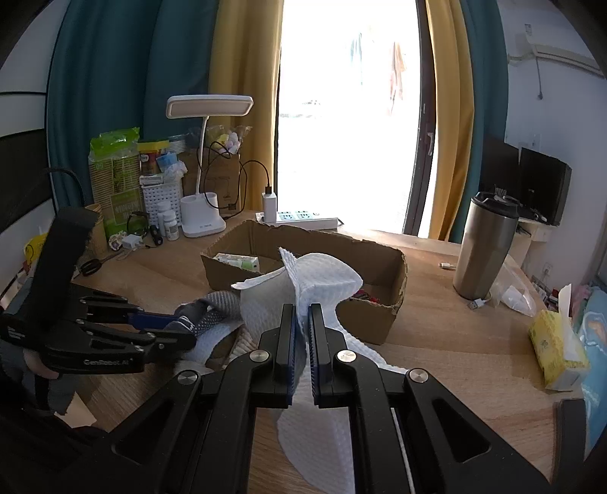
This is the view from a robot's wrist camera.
Q1. Checking: how far is pixel (453, 269) from my camera right now?
1: 15.1 inches
2: 7.1 inches
A1. 1

Q2. Is it the white desk lamp near (203, 215) or the wooden table near (455, 342) that's closer to the camera?
1: the white desk lamp
2: the wooden table
A2. 2

Q3. What distance is there between the white paper towel near (323, 277) and the wooden table near (455, 342)?
1: 5.5 inches
2: 9.4 inches
A3. 2

Q4. Which is the far one, the white paper towel near (323, 277) or pixel (184, 249)?
1: the white paper towel near (323, 277)
2: pixel (184, 249)
A4. 2

Q5. If you stretched a string from pixel (184, 249) straight to the white desk lamp near (203, 215), how long would it be?
1: 4.3 inches
2: 13.4 inches
3: 7.5 inches
4: 2.4 inches
A5. 1

Q6. Say how far pixel (330, 351) is from pixel (416, 285).
1: 96.0 inches
2: 48.6 inches
3: 12.5 inches
4: 24.7 inches
A6. 3

Q7. Let me know the depth of pixel (416, 285).
1: 26.6 inches
2: 6.9 inches
3: 13.6 inches
A7. 3

Q8. What is the distance between the camera and pixel (353, 240)?
1: 13.1 inches
2: 136.5 inches
3: 28.6 inches
4: 62.4 inches
A8. 1

